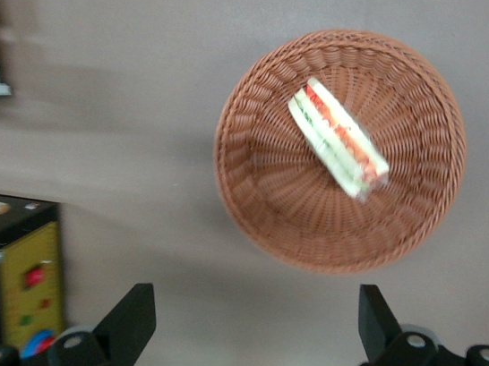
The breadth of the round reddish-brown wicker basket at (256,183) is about 0.287 m.
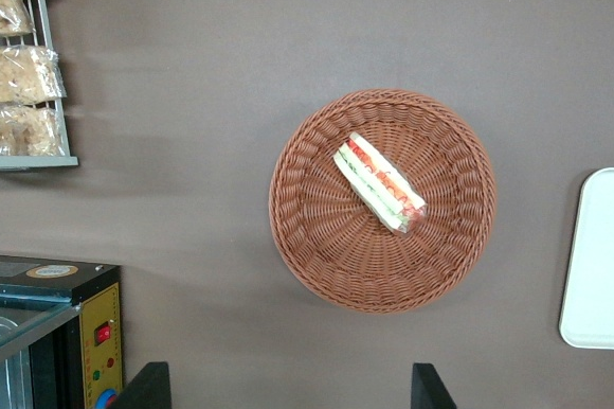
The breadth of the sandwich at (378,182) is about 0.053 m.
